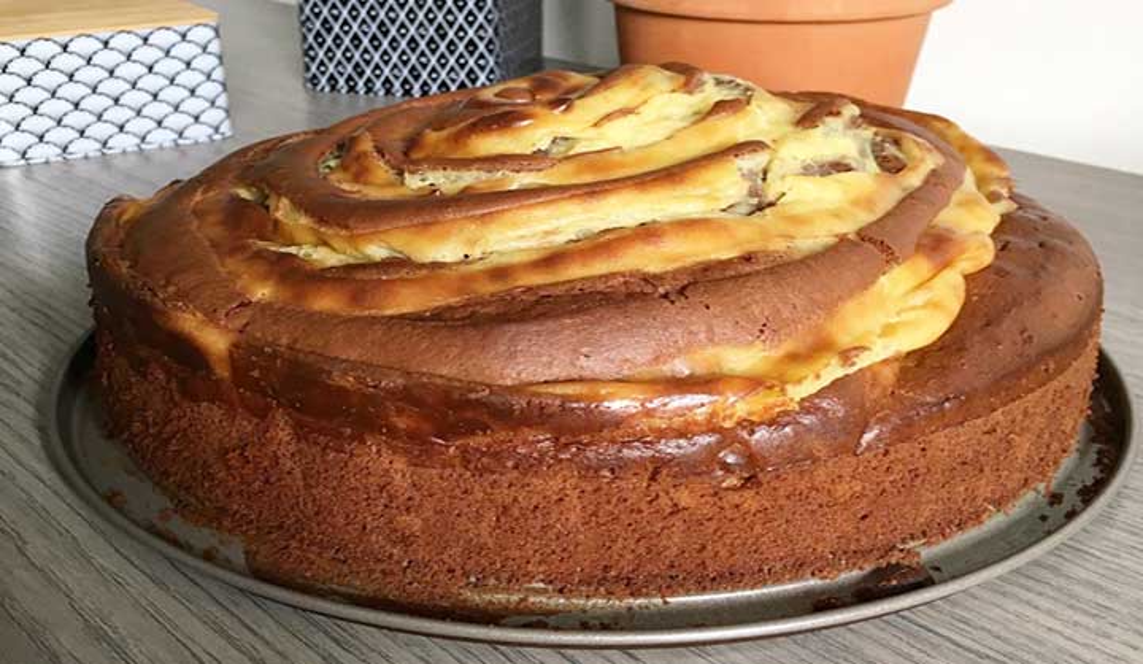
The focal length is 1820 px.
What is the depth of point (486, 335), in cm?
44.1
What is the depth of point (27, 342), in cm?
63.1
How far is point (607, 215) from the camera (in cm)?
47.8
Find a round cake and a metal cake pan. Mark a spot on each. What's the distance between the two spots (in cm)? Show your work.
Round cake: pixel (596, 343), depth ≈ 44.2 cm
Metal cake pan: pixel (656, 613), depth ≈ 44.5 cm
Offset in the image plane ≈ 6.8 cm
Depth offset = 44.5 − 44.2 = 0.3 cm
Total distance = √(offset in the image plane² + depth offset²) = √(6.8² + 0.3²) = 6.8 cm
